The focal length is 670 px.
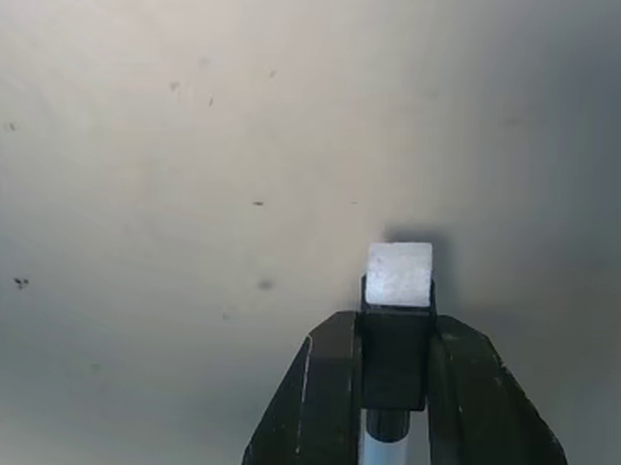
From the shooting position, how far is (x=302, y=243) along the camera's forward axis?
0.119 metres

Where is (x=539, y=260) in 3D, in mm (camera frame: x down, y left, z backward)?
(5, -41, -117)

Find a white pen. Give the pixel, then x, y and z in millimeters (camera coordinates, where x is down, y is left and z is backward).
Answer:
(399, 277), at (8, -16, -117)

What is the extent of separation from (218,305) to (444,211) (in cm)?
4.6

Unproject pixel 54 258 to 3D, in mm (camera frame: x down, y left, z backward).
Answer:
(5, 48, -125)

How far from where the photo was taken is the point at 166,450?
14.5 centimetres

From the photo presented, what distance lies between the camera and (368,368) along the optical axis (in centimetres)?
11.7

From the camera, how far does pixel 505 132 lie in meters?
0.108

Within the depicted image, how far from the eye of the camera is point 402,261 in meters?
0.118

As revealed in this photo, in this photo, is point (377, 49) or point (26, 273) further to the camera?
point (26, 273)

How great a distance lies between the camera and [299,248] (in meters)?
0.120

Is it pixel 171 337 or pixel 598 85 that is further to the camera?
pixel 171 337

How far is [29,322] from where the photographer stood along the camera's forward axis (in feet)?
0.433

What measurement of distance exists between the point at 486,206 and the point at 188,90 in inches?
2.10

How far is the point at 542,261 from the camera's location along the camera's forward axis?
0.386ft

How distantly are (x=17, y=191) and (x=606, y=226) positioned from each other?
103mm

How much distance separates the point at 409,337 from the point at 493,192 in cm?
2.9

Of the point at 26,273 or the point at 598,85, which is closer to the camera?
the point at 598,85
